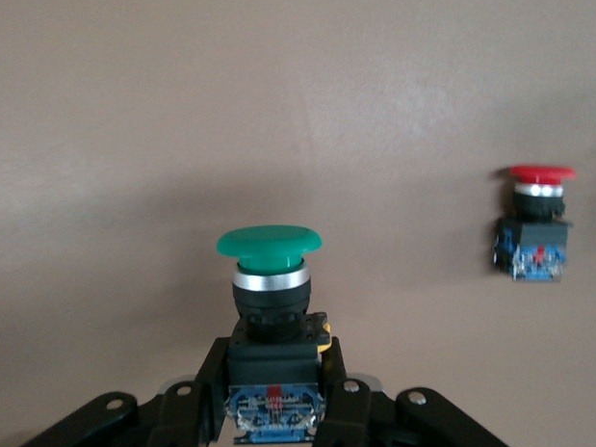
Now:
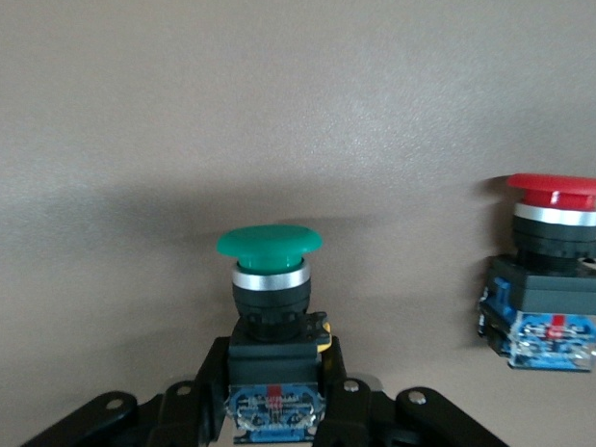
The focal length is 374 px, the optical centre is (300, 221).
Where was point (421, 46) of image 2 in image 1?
[455, 90]
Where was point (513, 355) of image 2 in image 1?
[515, 275]
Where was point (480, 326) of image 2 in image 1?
[495, 261]
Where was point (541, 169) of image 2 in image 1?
[530, 161]
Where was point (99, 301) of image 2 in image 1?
hidden
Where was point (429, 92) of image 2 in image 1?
[460, 118]
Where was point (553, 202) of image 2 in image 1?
[536, 183]
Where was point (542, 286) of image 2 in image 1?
[531, 231]
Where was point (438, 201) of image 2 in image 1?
[467, 184]
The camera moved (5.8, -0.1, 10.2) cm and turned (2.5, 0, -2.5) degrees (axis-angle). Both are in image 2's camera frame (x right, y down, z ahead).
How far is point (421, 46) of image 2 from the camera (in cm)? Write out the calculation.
Match in image 1: (455, 90)
Lens distortion: small
Without the rotation = (455, 90) rotated by (-2.5, 0, 2.5) degrees = (458, 115)
Disparity in y = 115 - 46 = 69 px
Pixels from centre = 115 - 221 = -106 px
Depth = (focal length * move down - pixels from centre * move ahead) / disparity = (374 * (-0.1) - (-106) * 10.2) / 69 = (-37.4 - (-1081.2)) / 69 = 1043.8 / 69 = 15.1 cm
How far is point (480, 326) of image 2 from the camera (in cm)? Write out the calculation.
Match in image 1: (495, 261)
Lens distortion: small
Without the rotation = (495, 261) rotated by (-2.5, 0, 2.5) degrees = (494, 286)
Disparity in y = 286 - 326 = -40 px
Pixels from centre = 286 - 221 = 65 px
Depth = (focal length * move down - pixels from centre * move ahead) / disparity = (374 * (-0.1) - 65 * 10.2) / (-40) = (-37.4 - 663) / (-40) = -700.4 / (-40) = 17.5 cm
